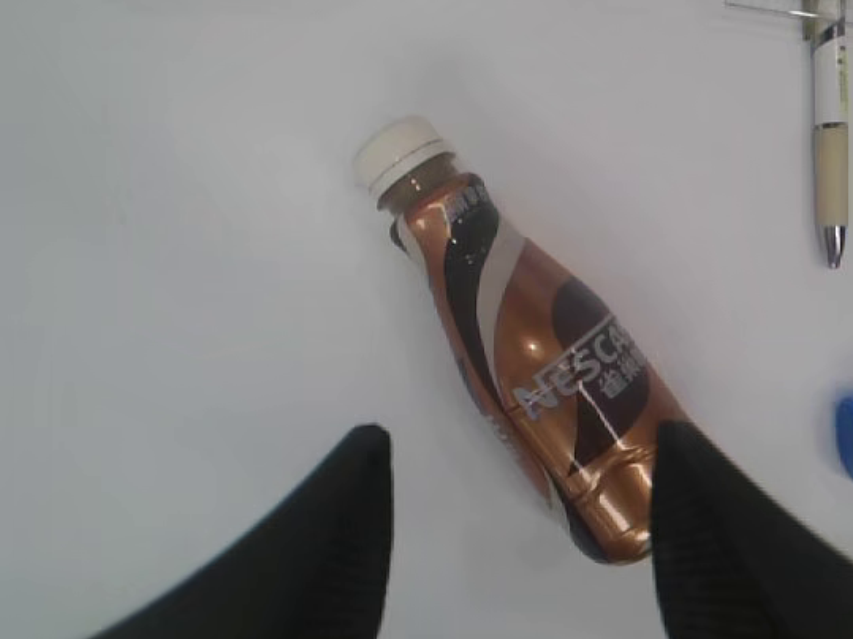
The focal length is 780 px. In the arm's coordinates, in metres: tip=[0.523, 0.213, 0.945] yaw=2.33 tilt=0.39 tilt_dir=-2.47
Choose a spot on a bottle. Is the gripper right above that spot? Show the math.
Bottle: pixel (567, 391)
Where the gripper would land: (501, 381)
Offset right in the picture ≈ 0.021 m
Offset up in the picture ≈ -0.002 m
Picture right, in the arm's axes = (cos(yaw), sin(yaw)) = (cos(2.33), sin(2.33)) = (-0.688, 0.725)
Picture up, in the arm's axes = (-sin(yaw), cos(yaw)) = (-0.725, -0.688)
Move = offset right × picture right + offset up × picture up = 0.021 × (-0.688, 0.725) + (-0.002) × (-0.725, -0.688) = (-0.013, 0.017) m
Target = tip + move = (0.523, 0.213) + (-0.013, 0.017) = (0.510, 0.230) m
Length of the move = √((-0.013)² + 0.017²) = 0.021 m
Lined up (within 0.02 m)? 0.021 ≥ 0.02, so no
